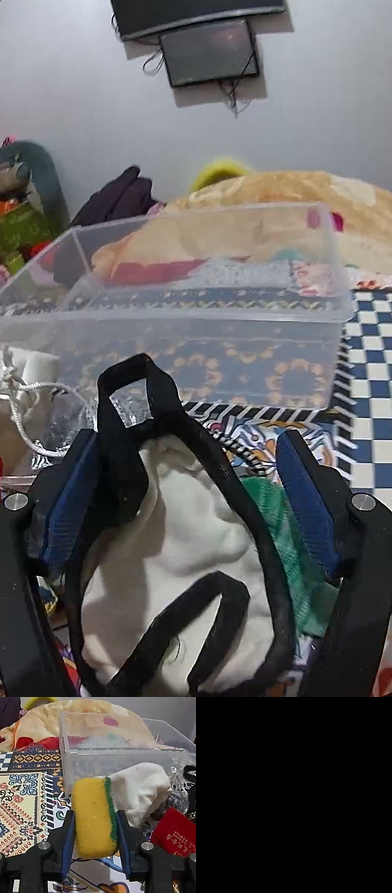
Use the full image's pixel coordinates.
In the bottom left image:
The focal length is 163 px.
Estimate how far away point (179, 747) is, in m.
0.324
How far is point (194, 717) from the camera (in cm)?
198.4
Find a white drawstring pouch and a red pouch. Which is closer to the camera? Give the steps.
White drawstring pouch: pixel (142, 788), depth: about 16.9 cm
Red pouch: pixel (184, 838), depth: about 14.0 cm
Depths: 14.0 < 16.9
Answer: red pouch
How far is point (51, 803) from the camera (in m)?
0.220
